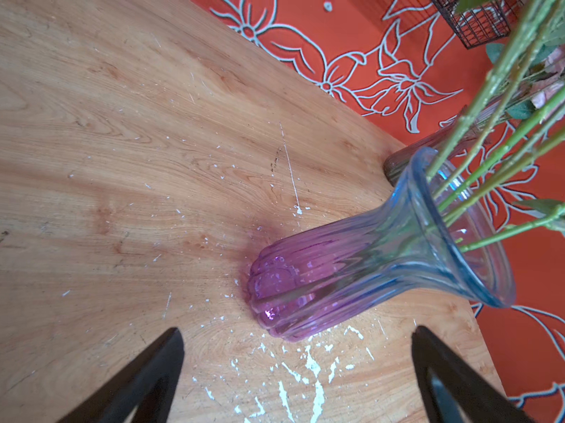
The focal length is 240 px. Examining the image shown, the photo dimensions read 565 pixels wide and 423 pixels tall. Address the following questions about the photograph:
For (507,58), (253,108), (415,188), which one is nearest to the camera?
(507,58)

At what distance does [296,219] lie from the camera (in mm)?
371

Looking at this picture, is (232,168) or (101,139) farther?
(232,168)

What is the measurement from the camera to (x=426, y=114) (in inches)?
28.78

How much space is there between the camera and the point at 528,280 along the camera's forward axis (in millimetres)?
570

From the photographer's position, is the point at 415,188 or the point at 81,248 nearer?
the point at 415,188

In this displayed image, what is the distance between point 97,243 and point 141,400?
0.611ft

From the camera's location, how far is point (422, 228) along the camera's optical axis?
124 mm

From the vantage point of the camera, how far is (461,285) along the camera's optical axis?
0.120 metres

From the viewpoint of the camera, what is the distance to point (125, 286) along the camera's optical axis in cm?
22.2

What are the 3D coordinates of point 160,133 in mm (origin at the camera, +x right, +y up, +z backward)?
(-149, 91, -300)

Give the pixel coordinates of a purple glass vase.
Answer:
(321, 278)

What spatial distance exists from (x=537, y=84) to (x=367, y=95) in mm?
355

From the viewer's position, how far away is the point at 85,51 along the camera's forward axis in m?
0.286

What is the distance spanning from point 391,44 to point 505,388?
0.843m

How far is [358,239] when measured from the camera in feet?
0.603

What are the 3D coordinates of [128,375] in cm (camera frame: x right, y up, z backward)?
(-4.5, -4.5, -7.4)

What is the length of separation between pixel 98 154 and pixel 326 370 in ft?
1.125
